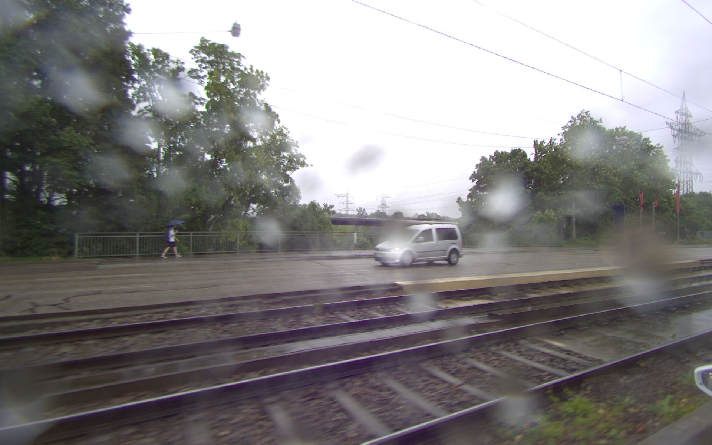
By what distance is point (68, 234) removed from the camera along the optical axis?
58.4 ft

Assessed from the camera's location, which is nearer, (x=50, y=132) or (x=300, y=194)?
(x=50, y=132)

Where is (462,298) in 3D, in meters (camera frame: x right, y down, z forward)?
(2.49, 1.68, 8.71)

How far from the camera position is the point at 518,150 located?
42768 millimetres

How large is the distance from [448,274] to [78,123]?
17683mm

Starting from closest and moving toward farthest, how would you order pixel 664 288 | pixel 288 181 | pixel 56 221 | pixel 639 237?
pixel 664 288
pixel 56 221
pixel 288 181
pixel 639 237

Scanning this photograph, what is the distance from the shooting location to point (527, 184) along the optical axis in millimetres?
40280

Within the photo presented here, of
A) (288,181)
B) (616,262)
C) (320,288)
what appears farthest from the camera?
(288,181)

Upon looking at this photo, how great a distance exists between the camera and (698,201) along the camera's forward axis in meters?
77.6

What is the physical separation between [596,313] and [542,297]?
1.52 meters

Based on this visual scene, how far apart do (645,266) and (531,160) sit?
28376mm

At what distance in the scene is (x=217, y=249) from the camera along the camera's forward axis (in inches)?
921

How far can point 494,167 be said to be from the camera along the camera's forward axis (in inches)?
1678

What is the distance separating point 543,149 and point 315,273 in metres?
39.1

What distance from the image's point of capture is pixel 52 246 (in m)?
16.8

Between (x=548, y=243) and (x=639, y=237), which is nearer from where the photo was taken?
(x=548, y=243)

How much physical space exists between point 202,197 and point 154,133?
4197 mm

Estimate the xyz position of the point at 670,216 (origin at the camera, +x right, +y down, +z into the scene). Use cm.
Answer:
(5144, -148, 6030)

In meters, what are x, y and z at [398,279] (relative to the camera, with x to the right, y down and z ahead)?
(1.03, 1.34, 9.47)

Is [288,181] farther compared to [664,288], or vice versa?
[288,181]

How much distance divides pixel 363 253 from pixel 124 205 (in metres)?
12.3

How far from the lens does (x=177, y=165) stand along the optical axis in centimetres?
2320

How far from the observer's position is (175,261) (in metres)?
15.6
